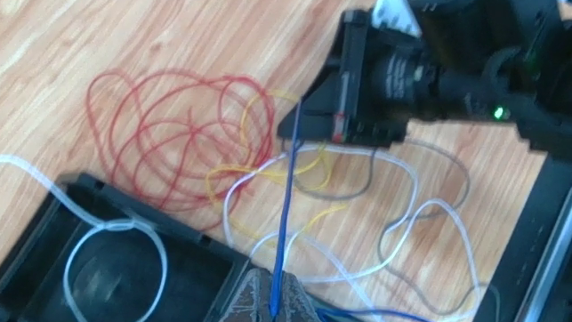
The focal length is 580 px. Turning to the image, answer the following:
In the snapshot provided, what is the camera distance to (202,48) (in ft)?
1.833

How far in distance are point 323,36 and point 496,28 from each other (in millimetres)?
270

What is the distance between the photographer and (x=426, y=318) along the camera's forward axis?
0.476 meters

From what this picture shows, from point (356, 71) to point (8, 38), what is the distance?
1.113ft

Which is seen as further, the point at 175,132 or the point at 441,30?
the point at 175,132

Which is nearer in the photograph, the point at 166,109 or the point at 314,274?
the point at 314,274

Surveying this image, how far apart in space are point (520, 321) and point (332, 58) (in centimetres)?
27.2

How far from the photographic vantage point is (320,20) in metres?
0.581

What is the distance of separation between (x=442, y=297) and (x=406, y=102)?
182 millimetres

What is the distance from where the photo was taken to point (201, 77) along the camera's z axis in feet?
1.794

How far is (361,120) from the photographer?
1.398 feet

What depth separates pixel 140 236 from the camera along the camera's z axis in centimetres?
47.9

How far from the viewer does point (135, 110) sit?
529mm

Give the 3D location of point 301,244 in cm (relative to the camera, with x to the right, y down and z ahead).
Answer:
(1.3, 7.2, 49.4)

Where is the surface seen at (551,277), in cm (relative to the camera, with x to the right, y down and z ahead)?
(23.0, 10.1, 49.5)

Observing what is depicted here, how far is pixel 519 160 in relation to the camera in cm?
53.9

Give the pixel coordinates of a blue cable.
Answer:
(284, 220)
